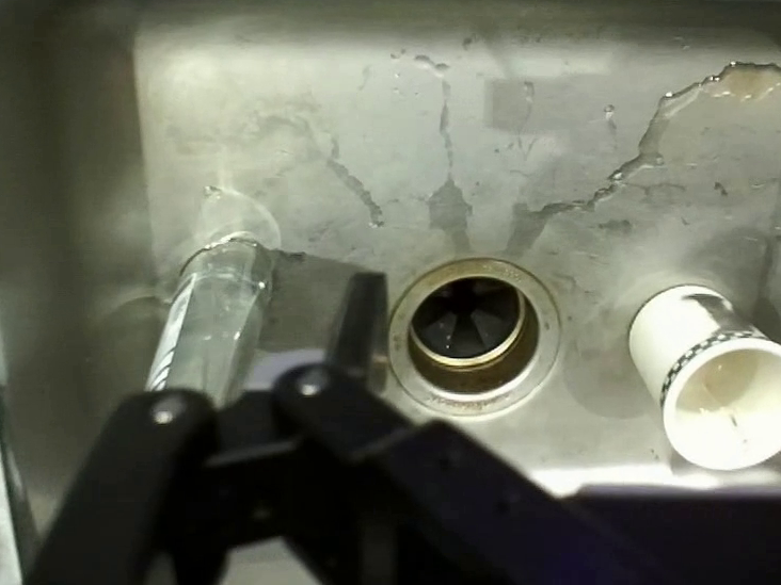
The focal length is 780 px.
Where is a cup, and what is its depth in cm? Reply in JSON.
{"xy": [727, 382], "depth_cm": 47.9}
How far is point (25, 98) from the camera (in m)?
0.357
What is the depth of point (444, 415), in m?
0.533
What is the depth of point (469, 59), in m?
0.446
